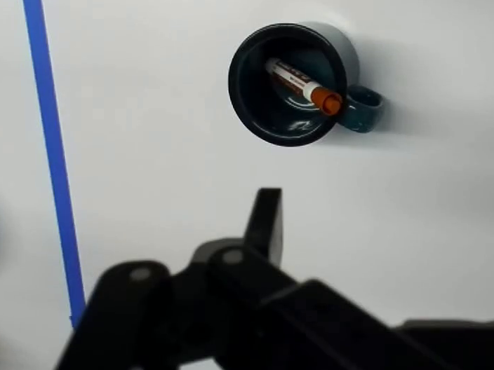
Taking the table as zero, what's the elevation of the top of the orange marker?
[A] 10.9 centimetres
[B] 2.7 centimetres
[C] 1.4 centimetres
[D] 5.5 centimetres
A

